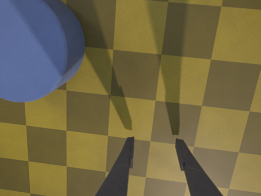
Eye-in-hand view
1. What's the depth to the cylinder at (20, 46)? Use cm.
~10.5 cm.
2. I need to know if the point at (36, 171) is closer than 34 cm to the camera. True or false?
True.
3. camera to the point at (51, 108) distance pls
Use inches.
~5.7 in.
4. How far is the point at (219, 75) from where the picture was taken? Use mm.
~129 mm.
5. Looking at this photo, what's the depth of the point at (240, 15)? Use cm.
~11.9 cm.
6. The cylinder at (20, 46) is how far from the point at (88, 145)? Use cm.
~7.5 cm.
